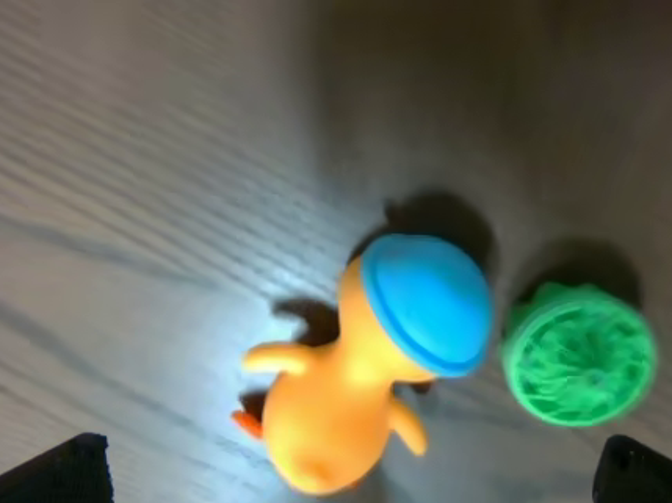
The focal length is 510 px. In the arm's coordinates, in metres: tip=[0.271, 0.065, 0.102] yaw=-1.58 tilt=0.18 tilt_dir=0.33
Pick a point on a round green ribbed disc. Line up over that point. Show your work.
Round green ribbed disc: at (580, 359)
Where the gripper would land: (357, 320)
Error right in the picture ~ 0.080 m
Error up in the picture ~ -0.017 m
Picture right, in the arm's axes = (cos(yaw), sin(yaw)) = (cos(-1.58), sin(-1.58)) = (-0.009, -1.000)
Picture up, in the arm's axes = (-sin(yaw), cos(yaw)) = (1.000, -0.009)
Move = error right * picture right + error up * picture up = 0.080 * (-0.009, -1.000) + (-0.017) * (1.000, -0.009) = (-0.018, -0.080) m
Target = tip + move = (0.271, 0.065) + (-0.018, -0.080) = (0.253, -0.015) m
Distance to move = sqrt((-0.018)**2 + (-0.080)**2) = 0.082 m
Already lined up (within 0.02 m)? 0.082 >= 0.02, so no
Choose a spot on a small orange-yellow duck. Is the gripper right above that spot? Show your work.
Small orange-yellow duck: at (415, 315)
Where the gripper would land: (357, 320)
Error right in the picture ~ 0.019 m
Error up in the picture ~ 0.005 m
Picture right, in the arm's axes = (cos(yaw), sin(yaw)) = (cos(-1.58), sin(-1.58)) = (-0.009, -1.000)
Picture up, in the arm's axes = (-sin(yaw), cos(yaw)) = (1.000, -0.009)
Move = error right * picture right + error up * picture up = 0.019 * (-0.009, -1.000) + 0.005 * (1.000, -0.009) = (0.005, -0.019) m
Target = tip + move = (0.271, 0.065) + (0.005, -0.019) = (0.276, 0.046) m
Distance to move = sqrt(0.005**2 + (-0.019)**2) = 0.01965 m
Lined up (within 0.02 m)? 0.01965 < 0.02, so yes
